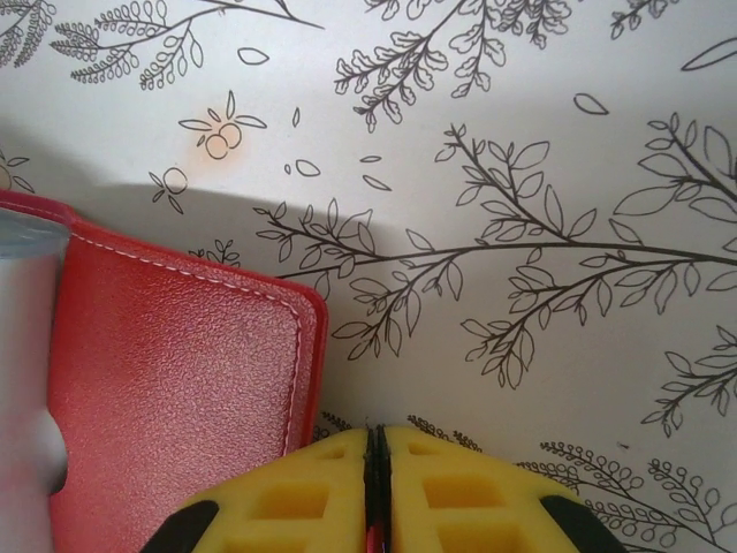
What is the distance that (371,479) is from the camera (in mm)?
85

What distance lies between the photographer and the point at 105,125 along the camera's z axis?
9.8 cm

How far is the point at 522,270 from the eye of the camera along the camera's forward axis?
3.12 inches

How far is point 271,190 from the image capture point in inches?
3.53

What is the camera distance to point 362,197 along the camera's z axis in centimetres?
8.5

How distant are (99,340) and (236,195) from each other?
1.65 inches

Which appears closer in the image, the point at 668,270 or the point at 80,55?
the point at 668,270

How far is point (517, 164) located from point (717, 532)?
74 millimetres

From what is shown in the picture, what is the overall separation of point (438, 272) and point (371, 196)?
0.74 inches

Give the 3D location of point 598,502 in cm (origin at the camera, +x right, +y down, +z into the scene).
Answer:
(4.3, 4.3, 8.4)

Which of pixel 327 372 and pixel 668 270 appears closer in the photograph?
pixel 668 270

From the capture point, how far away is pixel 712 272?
0.071 metres

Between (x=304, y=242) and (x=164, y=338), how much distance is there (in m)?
0.033

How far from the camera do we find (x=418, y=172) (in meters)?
0.081

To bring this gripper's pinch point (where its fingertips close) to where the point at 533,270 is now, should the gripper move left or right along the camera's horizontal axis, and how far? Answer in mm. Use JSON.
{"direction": "right", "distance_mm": 27}

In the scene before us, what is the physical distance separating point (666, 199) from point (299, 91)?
0.216ft

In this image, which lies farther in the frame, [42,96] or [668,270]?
[42,96]

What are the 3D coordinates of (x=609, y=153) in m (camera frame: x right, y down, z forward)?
(0.038, -0.020, 0.072)

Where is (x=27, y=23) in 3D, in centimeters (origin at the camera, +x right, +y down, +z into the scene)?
(-7.6, -5.6, 9.8)

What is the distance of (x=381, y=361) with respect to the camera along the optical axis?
90 millimetres

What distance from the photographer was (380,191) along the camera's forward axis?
8.4cm

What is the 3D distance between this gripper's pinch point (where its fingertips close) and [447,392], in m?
0.020

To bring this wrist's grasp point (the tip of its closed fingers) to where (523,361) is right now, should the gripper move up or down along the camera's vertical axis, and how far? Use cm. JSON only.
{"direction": "up", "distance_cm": 2.0}

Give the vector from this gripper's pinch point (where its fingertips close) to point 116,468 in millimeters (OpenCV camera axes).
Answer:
(-57, 7, 4)

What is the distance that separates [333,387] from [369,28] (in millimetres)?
69
